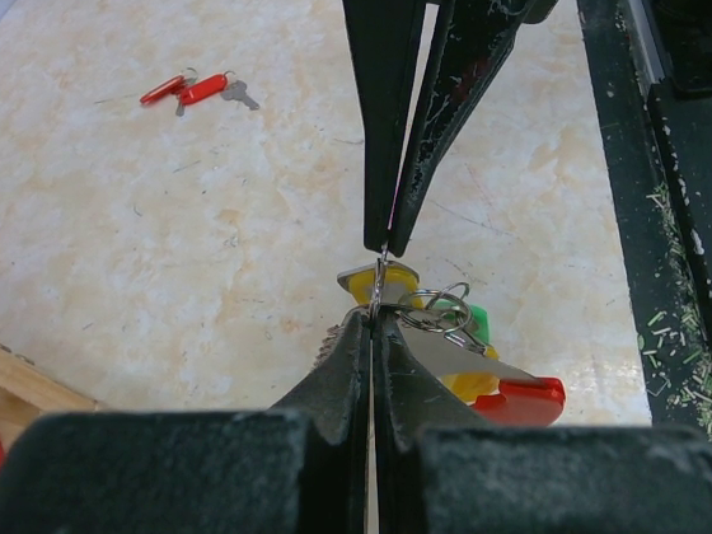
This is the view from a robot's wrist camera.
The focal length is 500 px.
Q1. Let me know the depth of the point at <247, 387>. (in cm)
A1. 30.7 cm

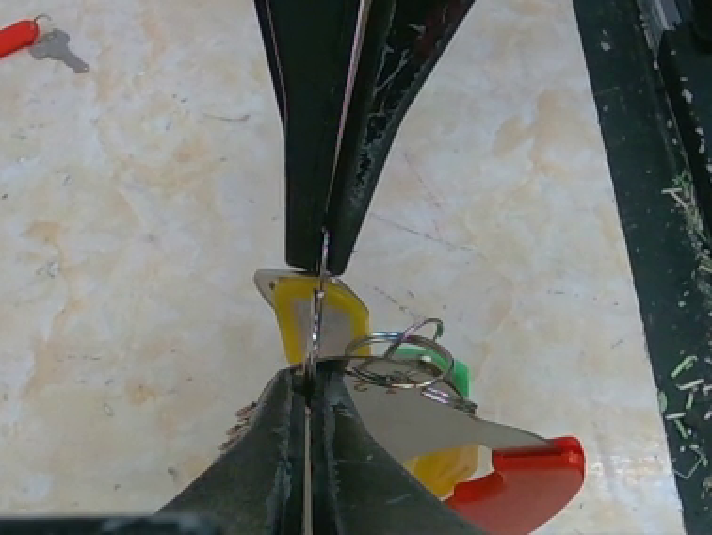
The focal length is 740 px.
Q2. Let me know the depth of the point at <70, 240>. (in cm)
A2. 35.7 cm

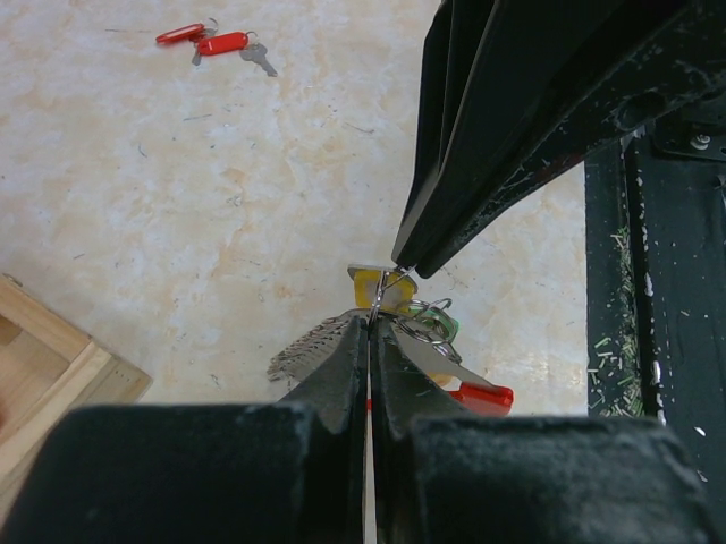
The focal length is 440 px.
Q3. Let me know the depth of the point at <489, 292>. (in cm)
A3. 30.6 cm

